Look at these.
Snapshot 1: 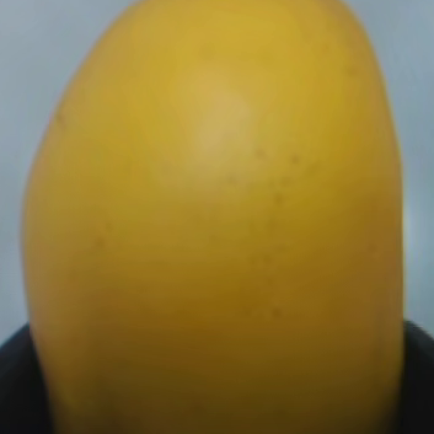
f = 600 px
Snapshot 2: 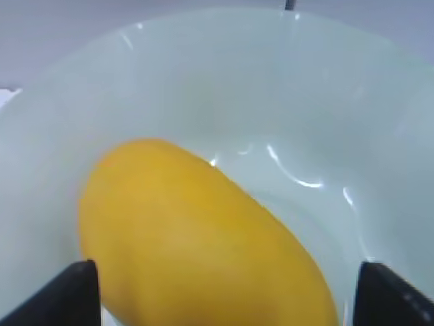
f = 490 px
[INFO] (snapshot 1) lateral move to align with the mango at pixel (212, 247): 0.002 m to the left.
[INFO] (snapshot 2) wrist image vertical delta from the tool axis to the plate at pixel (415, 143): 0.003 m up.
